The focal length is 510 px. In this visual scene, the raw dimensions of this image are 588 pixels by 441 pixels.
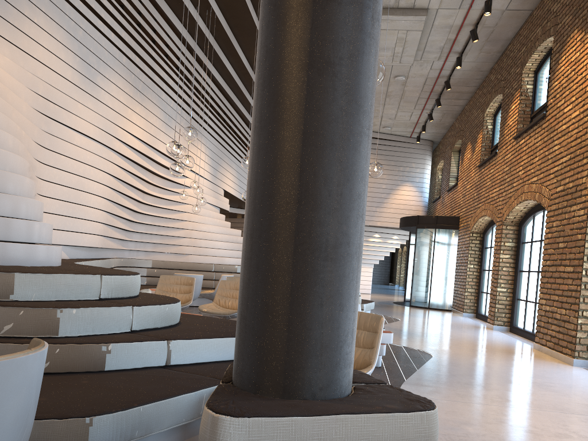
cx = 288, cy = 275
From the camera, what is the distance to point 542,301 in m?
7.91

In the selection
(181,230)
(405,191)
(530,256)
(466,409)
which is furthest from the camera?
(405,191)

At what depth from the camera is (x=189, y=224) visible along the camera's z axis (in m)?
11.0

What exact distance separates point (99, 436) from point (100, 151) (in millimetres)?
5647

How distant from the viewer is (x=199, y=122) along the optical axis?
11.1 m

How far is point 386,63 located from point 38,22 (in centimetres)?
869

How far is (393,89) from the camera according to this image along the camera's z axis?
1427 centimetres

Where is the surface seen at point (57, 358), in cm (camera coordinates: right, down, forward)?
(-126, 46, 277)

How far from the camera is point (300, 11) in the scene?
140cm

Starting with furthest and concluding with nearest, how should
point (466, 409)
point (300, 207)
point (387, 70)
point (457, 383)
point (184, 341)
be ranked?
point (387, 70)
point (457, 383)
point (466, 409)
point (184, 341)
point (300, 207)

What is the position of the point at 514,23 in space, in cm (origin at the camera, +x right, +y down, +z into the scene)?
(449, -499, 1006)

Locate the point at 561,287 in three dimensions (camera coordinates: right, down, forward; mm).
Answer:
(3919, 174, 7248)

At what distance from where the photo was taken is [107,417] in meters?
2.22

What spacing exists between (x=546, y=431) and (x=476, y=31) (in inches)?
356

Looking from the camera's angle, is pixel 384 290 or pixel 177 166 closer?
pixel 177 166

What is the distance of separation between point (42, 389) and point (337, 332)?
1.74 m

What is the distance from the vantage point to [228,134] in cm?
1358

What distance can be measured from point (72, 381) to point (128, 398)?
0.43 metres

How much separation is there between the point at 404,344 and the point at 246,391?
631 centimetres

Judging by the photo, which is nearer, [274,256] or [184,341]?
[274,256]

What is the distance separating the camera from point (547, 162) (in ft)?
26.9

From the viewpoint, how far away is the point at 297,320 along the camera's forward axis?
141cm

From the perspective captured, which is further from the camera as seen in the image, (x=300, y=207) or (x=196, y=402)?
(x=196, y=402)
